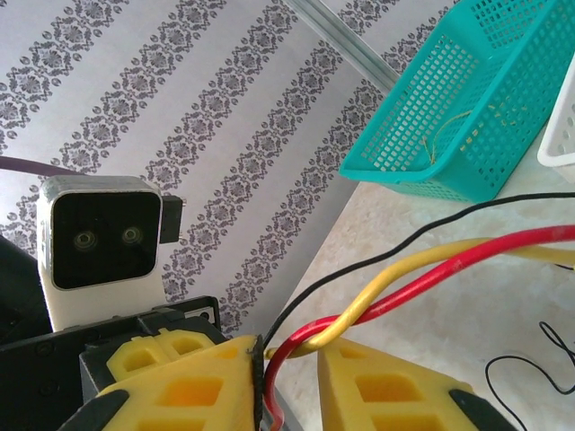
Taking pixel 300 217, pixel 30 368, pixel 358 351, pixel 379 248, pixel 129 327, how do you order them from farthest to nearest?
1. pixel 300 217
2. pixel 379 248
3. pixel 129 327
4. pixel 30 368
5. pixel 358 351

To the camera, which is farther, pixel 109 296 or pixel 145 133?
pixel 145 133

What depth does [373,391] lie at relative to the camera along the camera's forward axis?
0.072m

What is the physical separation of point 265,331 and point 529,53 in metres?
0.650

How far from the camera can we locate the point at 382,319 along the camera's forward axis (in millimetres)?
447

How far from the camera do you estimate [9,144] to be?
605 millimetres

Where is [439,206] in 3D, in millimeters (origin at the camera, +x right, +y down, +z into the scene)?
(208, -18, 482)

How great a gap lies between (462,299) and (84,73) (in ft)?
2.339

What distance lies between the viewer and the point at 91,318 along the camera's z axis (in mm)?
157

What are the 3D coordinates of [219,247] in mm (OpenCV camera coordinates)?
(-140, 58, 730)

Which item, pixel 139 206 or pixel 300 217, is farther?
pixel 300 217

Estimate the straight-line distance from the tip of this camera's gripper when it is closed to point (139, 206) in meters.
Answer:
0.092

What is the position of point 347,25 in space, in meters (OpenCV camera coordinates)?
(0.132, -0.430, 0.779)

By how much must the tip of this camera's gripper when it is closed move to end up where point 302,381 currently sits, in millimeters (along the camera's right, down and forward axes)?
(21, 199, 417)

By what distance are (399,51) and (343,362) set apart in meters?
0.831

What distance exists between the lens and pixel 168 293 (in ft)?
2.284

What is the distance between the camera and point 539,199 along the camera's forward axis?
1.165 ft

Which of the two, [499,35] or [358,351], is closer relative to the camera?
[358,351]

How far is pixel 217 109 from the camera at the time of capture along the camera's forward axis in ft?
2.380

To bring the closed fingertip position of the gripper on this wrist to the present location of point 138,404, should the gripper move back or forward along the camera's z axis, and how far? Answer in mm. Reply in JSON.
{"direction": "back", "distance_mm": 33}

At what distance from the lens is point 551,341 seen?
0.272 m

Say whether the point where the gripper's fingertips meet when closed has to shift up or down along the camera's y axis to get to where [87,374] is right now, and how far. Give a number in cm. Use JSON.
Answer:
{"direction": "down", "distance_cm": 1.7}

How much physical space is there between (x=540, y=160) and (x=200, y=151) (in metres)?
0.586

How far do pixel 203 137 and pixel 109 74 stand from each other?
0.204 meters

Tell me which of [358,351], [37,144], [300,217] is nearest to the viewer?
[358,351]

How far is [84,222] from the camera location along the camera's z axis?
135mm

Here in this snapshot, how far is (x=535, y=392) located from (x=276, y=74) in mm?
704
